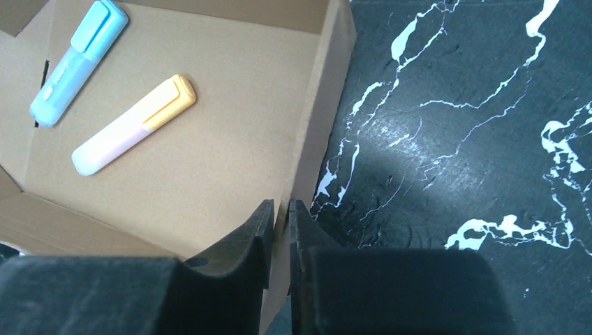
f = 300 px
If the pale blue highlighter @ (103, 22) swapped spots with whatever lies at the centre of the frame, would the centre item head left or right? left
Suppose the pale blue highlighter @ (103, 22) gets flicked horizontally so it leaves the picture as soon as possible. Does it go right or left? left
